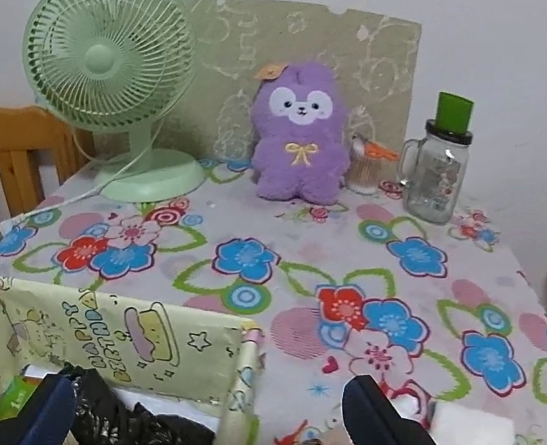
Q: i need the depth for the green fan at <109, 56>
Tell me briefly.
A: Somewhere near 0.395 m.
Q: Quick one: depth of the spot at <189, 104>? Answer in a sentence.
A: The camera is 0.660 m from the spot at <189, 104>.
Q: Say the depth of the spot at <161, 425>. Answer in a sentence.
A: It's roughly 0.208 m from the lens.
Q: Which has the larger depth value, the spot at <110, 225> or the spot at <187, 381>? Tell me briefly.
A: the spot at <110, 225>
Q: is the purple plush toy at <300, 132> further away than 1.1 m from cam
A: no
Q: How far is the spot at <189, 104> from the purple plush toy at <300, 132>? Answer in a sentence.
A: It comes to 0.228 m.
